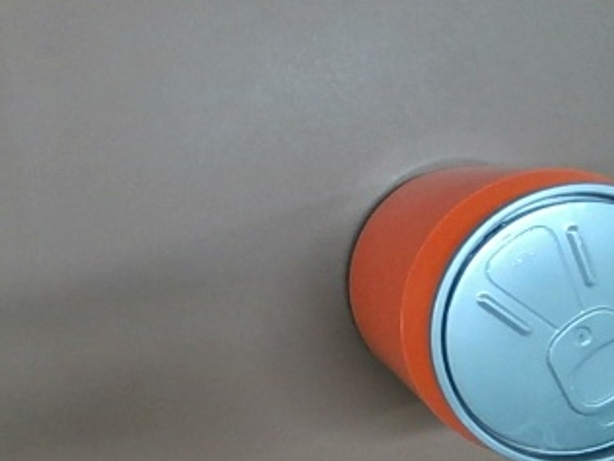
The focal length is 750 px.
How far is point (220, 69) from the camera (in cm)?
59.9
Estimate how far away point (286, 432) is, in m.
0.64
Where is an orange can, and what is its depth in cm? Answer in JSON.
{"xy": [543, 302], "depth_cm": 41.8}
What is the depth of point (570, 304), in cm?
41.7
